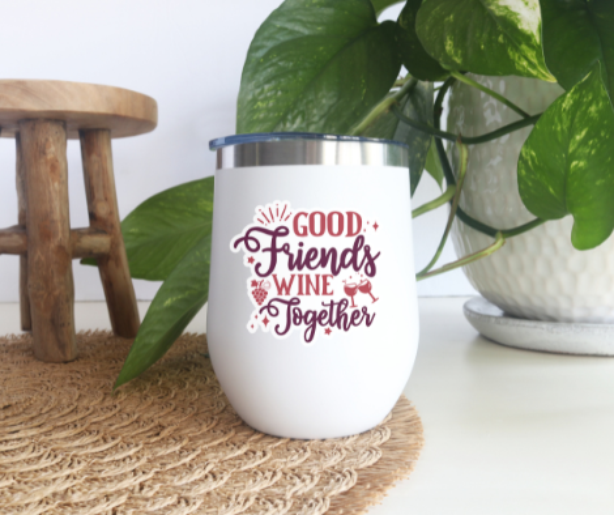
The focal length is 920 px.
In camera coordinates, the stainless steel rim has a depth of 0.327 m.
In actual size, the bigger of the clear plastic lid and the white tumbler cup is the white tumbler cup.
To fit around the white tumbler cup, the fingers should spread 0.074 m.
